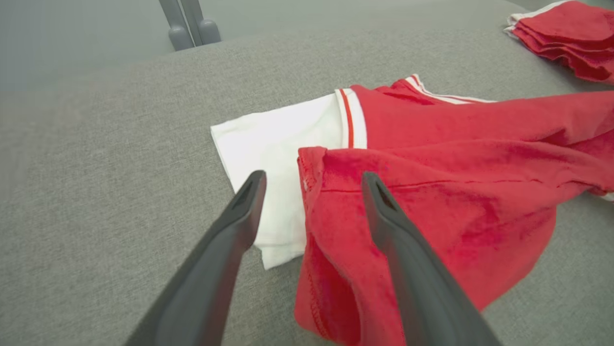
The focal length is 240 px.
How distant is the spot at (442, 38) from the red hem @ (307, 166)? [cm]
roughly 29.5 cm
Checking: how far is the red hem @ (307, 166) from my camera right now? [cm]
roughly 13.7 cm
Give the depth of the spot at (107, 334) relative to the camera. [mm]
roughly 128 mm
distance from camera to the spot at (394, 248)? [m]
roughly 0.072 m
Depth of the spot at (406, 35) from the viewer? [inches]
roughly 11.7 in
